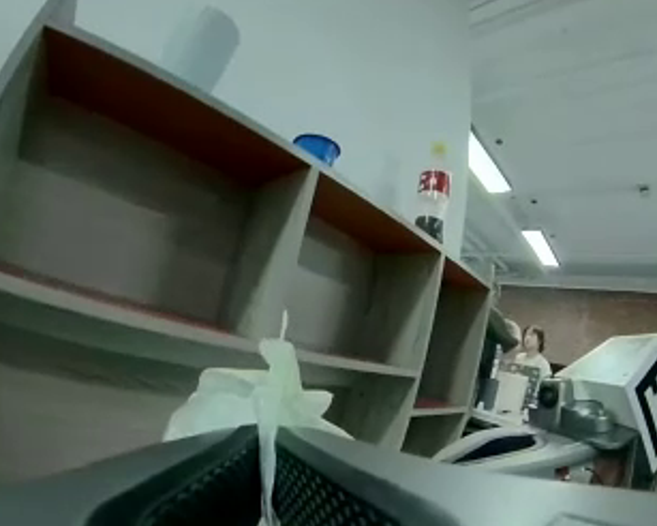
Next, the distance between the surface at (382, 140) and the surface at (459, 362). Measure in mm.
It comes to 524 millimeters.
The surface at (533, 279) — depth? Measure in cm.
Approximately 491.0 centimeters.
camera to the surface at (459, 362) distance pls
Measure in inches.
Estimated at 28.6 inches.
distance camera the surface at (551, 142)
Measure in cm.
The surface at (551, 142) sits about 248.8 centimeters away.
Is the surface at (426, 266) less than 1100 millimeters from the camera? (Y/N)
Y
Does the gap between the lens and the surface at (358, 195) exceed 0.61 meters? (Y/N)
N
